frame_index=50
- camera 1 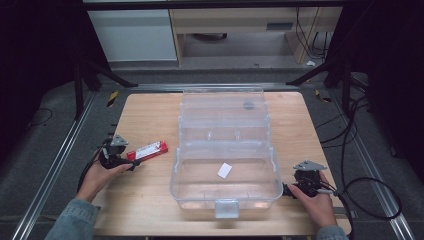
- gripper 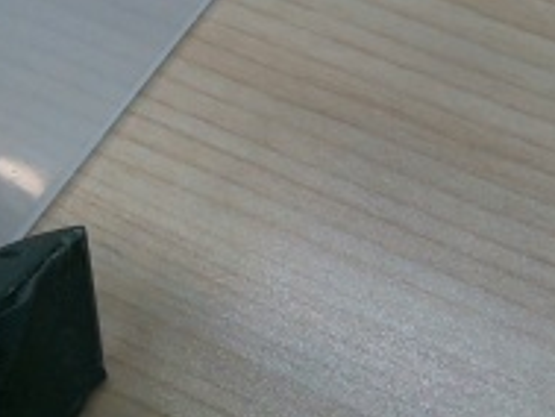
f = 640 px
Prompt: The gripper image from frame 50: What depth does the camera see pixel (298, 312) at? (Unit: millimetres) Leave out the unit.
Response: 104

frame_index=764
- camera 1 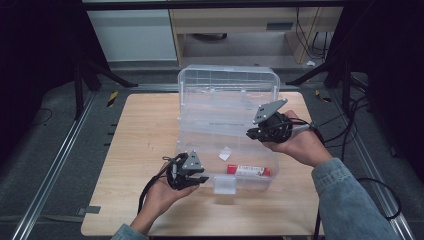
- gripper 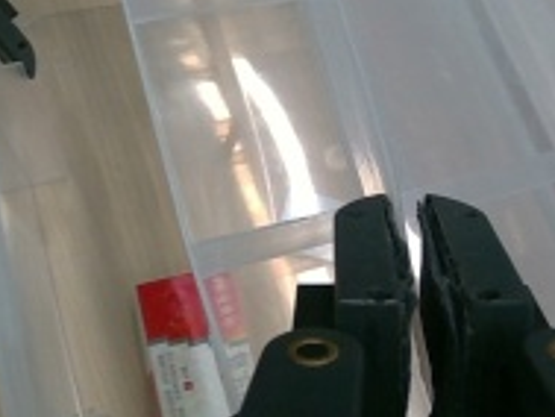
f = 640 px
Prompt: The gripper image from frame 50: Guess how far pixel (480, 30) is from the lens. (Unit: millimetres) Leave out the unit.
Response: 125

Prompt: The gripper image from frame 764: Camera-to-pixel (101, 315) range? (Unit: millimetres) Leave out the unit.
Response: 290

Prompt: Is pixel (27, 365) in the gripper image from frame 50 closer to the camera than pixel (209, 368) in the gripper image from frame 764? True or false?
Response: true

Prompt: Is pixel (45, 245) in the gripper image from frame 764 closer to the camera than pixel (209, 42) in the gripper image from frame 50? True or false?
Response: false

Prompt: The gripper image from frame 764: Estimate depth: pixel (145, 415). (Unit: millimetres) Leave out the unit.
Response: 276

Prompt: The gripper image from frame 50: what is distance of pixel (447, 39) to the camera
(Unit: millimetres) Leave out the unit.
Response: 124

